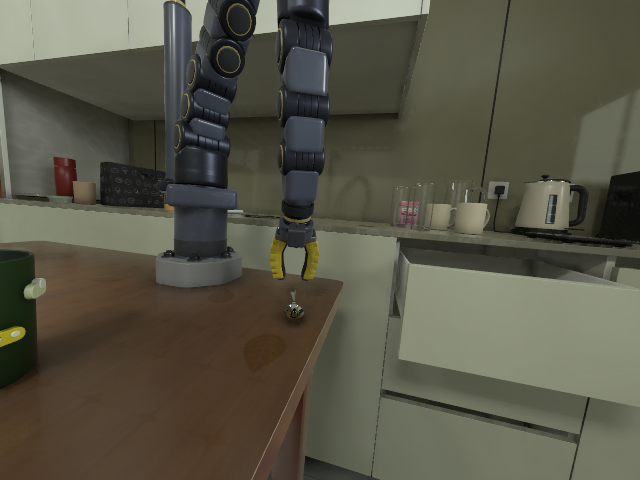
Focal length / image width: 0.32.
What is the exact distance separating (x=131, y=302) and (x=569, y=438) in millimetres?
1077

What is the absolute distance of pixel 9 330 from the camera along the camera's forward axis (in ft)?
0.577

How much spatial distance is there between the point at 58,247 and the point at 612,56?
85.96 inches

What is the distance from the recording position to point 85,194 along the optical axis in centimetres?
101.7

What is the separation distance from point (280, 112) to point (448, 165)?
117.3cm

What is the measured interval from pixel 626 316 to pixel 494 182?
953mm

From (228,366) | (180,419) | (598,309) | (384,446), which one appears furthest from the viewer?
(384,446)

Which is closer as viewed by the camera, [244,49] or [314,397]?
[244,49]

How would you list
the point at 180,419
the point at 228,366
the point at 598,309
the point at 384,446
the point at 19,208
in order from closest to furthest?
1. the point at 180,419
2. the point at 228,366
3. the point at 598,309
4. the point at 384,446
5. the point at 19,208

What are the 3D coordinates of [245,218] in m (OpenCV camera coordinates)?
(-0.247, -0.071, 0.766)

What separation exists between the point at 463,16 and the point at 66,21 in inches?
64.92

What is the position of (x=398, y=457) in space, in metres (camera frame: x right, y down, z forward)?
(0.244, 0.677, 0.719)

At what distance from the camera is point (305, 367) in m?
0.238

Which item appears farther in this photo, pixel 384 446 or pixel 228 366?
pixel 384 446

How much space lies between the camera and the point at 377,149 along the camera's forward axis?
4.078ft

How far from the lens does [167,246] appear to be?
844 mm

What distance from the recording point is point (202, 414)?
0.557 feet

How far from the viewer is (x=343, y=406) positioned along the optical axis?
74.5cm

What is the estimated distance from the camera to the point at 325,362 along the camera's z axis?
0.744m

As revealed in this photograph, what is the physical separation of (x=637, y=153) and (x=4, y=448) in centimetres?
185.0

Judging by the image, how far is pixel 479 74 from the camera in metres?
1.101

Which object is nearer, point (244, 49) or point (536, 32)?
point (244, 49)

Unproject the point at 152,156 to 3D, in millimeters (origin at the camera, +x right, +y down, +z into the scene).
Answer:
(-1153, -575, 1589)
